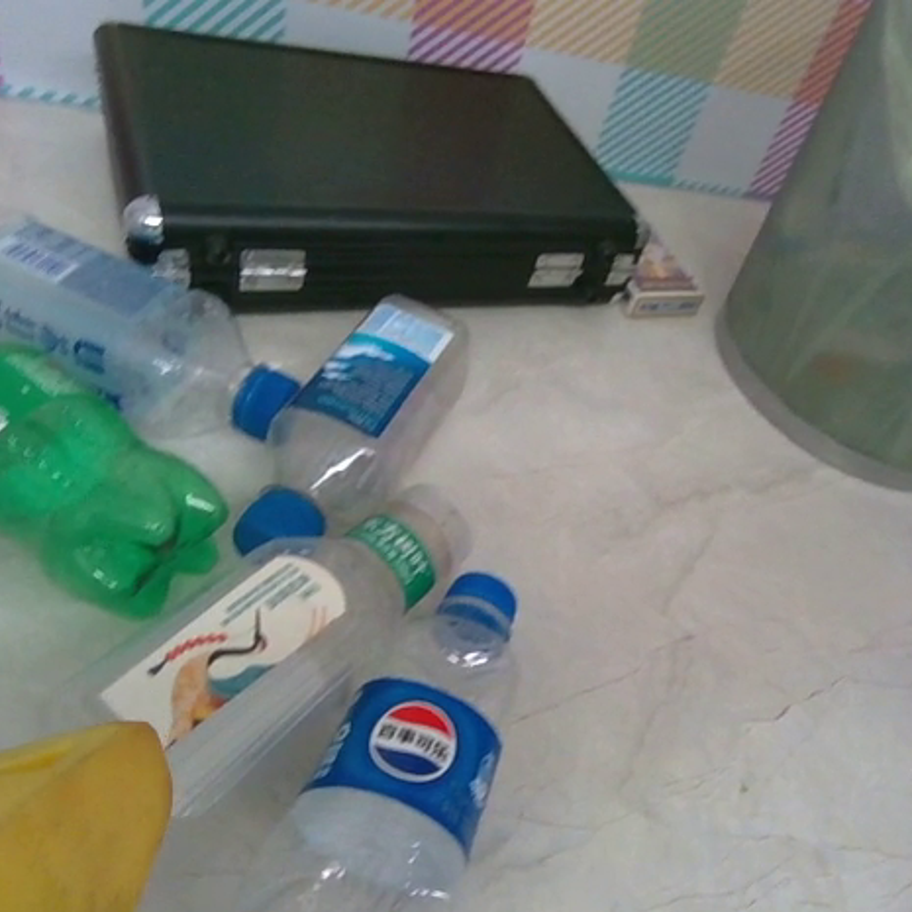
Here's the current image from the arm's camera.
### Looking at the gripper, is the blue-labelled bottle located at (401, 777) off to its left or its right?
Going by the photo, left.

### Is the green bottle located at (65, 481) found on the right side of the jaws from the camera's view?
Nope

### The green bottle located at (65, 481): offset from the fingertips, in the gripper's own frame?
Move the gripper 6.5 inches left, 1.8 inches down and 6.6 inches forward.

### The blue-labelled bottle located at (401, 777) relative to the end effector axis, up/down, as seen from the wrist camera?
Should be 4.3 inches down.

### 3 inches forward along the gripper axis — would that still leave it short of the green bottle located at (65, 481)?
Yep

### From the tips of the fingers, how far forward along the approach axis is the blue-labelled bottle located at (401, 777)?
Still 3.8 inches.

